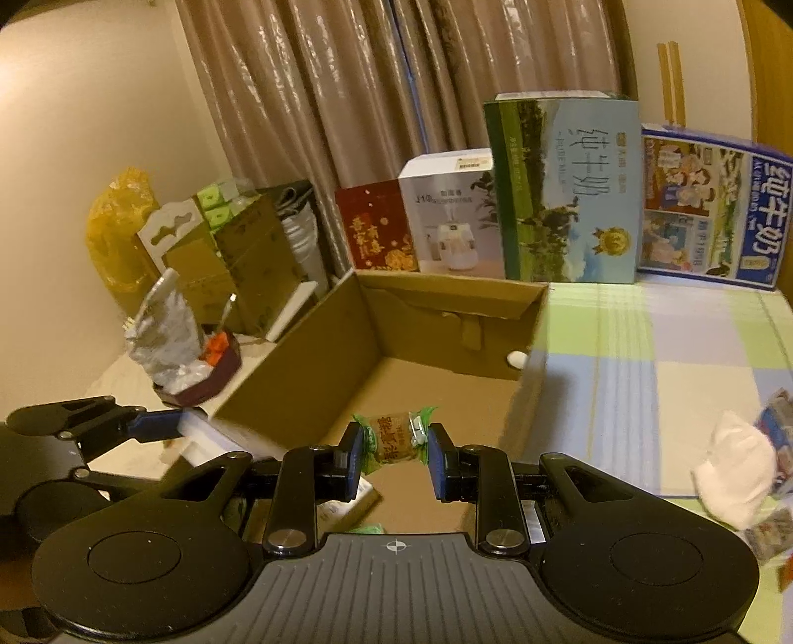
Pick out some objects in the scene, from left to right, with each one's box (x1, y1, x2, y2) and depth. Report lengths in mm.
yellow plastic bag: [86, 167, 159, 316]; 1031 mm
brown curtain: [177, 0, 618, 273]; 1221 mm
open cardboard box: [216, 271, 547, 533]; 388 mm
red gift box: [336, 179, 418, 271]; 544 mm
white small box: [399, 149, 505, 278]; 477 mm
green milk carton box: [485, 91, 643, 283]; 390 mm

